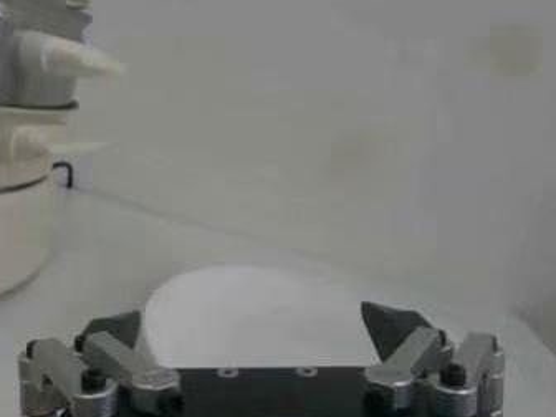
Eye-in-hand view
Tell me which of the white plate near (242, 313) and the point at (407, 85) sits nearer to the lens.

The white plate near (242, 313) sits closer.

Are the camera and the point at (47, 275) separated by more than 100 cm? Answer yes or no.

No

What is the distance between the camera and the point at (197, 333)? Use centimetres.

Roughly 41.2 cm from the viewpoint.

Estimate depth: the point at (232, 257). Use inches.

About 25.3 in from the camera.

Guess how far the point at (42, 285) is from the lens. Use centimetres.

Around 44.3 cm.

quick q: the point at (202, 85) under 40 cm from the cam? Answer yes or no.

No

